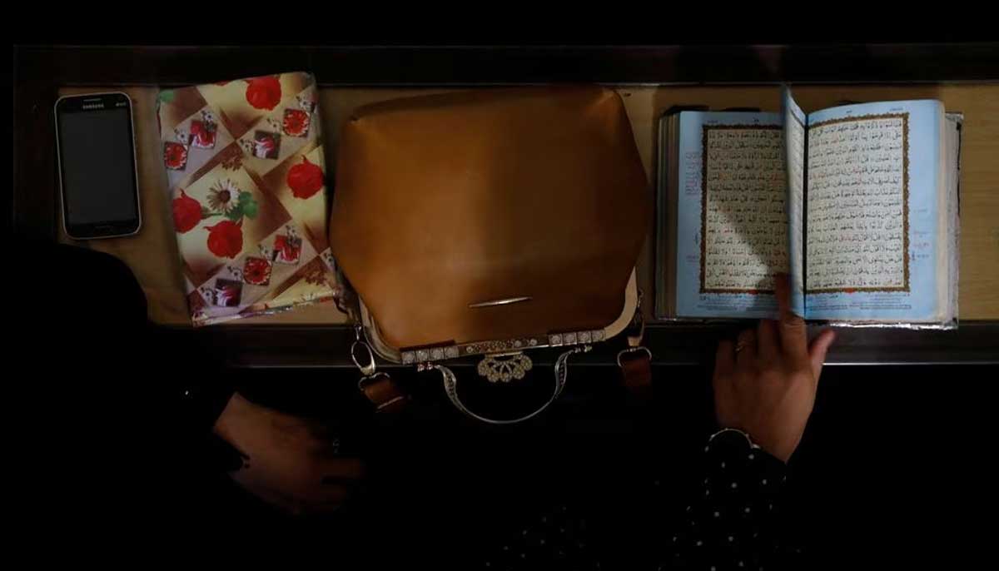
The camera depth at the tan leather handbag is 93cm.
Measured from the camera, the floral printed cloth is 98cm away.
Looking at the spot at x=340, y=397 and the spot at x=27, y=339, the camera sits closer to the spot at x=27, y=339.
The 3D distance between the book page @ x=795, y=196 and the tan leather handbag @ x=489, y=230 comes to 28cm.
The estimated depth of the book page @ x=795, y=196 from the camera is 94cm.
The depth of the samsung smartphone is 101cm.
Along the camera's viewing axis, the spot at x=370, y=443 is 118cm out.
The distance from the camera to the spot at x=253, y=270 comes out to 99cm.
